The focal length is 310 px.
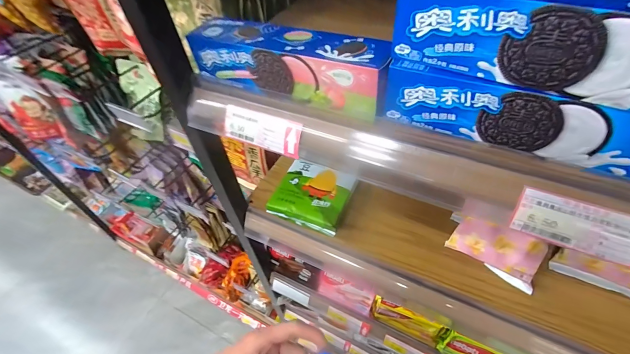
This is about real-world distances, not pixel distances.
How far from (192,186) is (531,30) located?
0.957 metres

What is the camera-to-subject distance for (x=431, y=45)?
22.7 cm

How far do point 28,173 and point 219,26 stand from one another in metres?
2.425

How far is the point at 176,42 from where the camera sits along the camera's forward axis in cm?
31.5

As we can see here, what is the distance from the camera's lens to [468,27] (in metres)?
0.205

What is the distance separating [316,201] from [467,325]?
1.119 ft

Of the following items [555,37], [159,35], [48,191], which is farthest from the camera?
[48,191]

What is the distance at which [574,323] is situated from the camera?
406mm

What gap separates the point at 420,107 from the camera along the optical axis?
0.256 metres

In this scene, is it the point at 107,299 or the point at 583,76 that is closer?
the point at 583,76

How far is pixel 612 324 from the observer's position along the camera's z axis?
0.397m

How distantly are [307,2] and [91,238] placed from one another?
1.889 m

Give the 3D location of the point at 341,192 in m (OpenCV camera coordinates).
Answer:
(0.041, 0.025, 0.484)

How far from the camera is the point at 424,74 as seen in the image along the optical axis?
239mm

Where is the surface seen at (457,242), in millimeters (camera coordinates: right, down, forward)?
(203, 94, 441)

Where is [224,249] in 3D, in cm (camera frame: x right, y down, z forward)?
(-40.2, 32.2, 137.2)

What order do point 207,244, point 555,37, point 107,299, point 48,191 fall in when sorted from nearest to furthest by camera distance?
point 555,37 < point 207,244 < point 107,299 < point 48,191

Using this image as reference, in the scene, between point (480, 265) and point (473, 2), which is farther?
point (480, 265)

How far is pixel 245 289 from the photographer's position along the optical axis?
4.388 ft

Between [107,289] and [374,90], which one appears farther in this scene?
[107,289]

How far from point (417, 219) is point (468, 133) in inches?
11.30

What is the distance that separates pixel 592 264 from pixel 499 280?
11.2 centimetres

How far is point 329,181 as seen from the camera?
496mm
